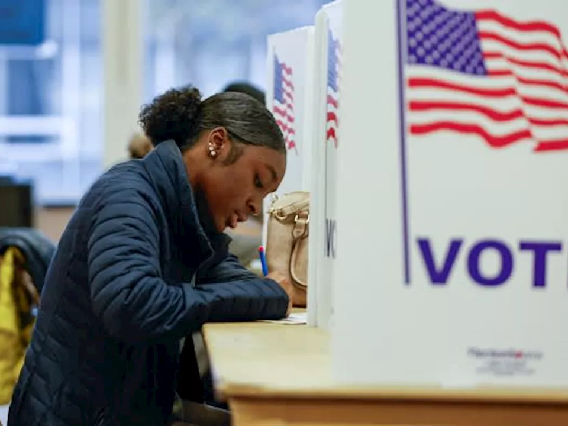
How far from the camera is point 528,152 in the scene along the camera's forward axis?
3.09 meters

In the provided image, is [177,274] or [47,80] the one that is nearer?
[177,274]

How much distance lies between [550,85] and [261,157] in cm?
131

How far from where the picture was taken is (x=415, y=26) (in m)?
3.04

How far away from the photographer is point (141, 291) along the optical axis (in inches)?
146

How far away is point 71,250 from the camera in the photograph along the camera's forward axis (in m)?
4.23

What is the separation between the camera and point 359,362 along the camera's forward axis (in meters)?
3.04

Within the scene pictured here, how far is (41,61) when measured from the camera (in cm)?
1548

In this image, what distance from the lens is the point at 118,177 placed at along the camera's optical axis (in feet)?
13.6

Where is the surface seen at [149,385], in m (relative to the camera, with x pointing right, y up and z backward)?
(-0.25, -0.32, -4.41)

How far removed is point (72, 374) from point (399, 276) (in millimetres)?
1383

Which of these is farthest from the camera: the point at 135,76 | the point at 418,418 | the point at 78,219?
the point at 135,76

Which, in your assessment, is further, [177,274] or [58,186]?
[58,186]

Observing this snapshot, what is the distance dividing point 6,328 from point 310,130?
454cm

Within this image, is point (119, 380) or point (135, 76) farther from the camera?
point (135, 76)

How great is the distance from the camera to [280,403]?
9.67ft

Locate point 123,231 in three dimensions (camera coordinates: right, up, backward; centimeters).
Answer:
(-26, -3, -385)

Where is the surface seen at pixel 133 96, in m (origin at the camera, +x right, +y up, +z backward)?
(-0.94, 0.73, -15.00)

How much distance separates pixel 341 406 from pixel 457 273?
0.75 ft

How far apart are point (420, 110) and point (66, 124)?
12.5m

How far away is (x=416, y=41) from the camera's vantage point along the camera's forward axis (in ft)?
9.98

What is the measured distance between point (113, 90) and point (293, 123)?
9.61 metres

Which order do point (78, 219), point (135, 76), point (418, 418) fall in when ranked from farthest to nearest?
point (135, 76) → point (78, 219) → point (418, 418)
